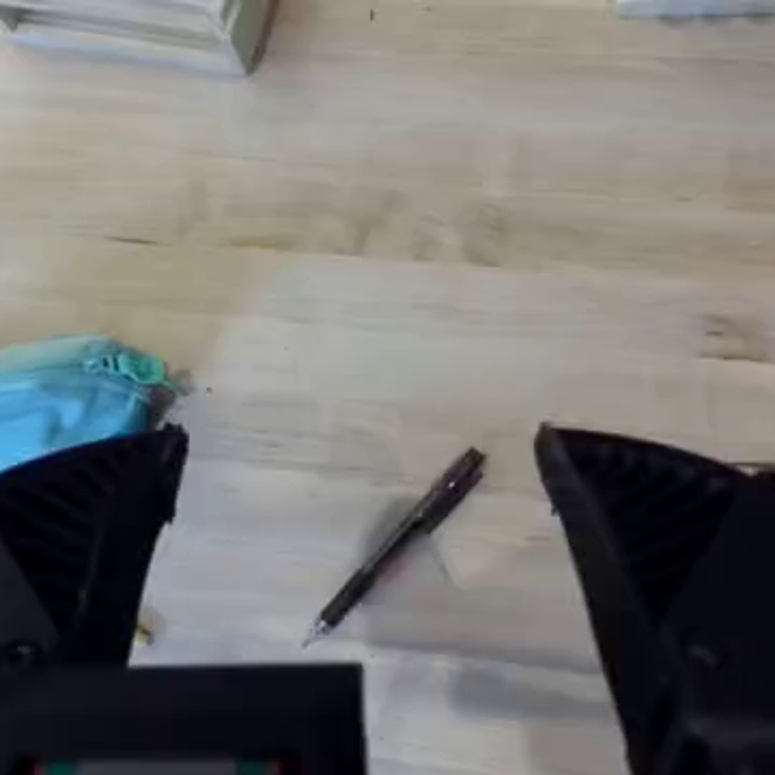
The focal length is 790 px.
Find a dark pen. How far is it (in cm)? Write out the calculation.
Location: (461, 474)
Edges: (316, 639), (481, 454)
Apparent span = √((481 - 316)² + (639 - 454)²) = 248 px
Physical span ≈ 14.0 cm
Depth = focal length × physical span / apparent span = 790 × 14.0 / 248 = 44.6 cm
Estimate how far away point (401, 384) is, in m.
0.470
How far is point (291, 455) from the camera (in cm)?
47.0
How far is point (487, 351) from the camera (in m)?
0.468
